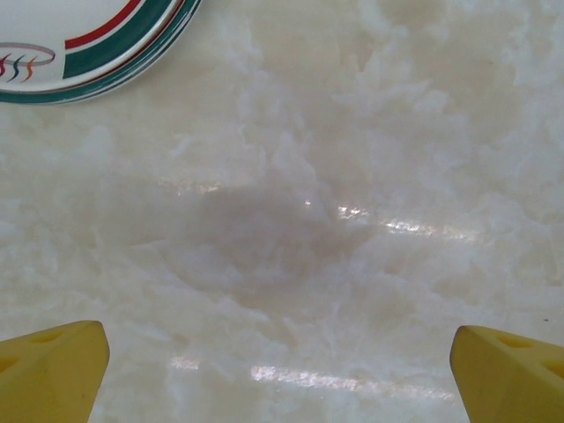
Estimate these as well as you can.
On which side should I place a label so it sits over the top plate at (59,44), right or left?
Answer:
left
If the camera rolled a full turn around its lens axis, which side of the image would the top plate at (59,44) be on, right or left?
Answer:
left
